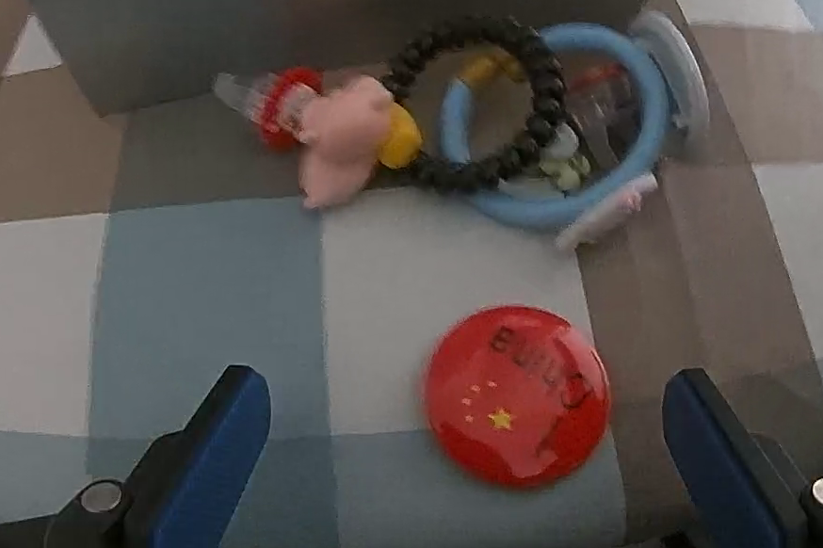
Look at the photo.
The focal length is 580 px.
(1) Estimate the pink pig charm's real width, not how big it looks in the image. In m, please. Format: JSON
Solution: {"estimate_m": 0.020}
(2) The pink pig charm length in m? Format: JSON
Solution: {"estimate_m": 0.028}
(3) Checking: how far is the red badge at pixel <513, 386> from my camera right now in m? Format: JSON
Solution: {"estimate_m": 0.122}
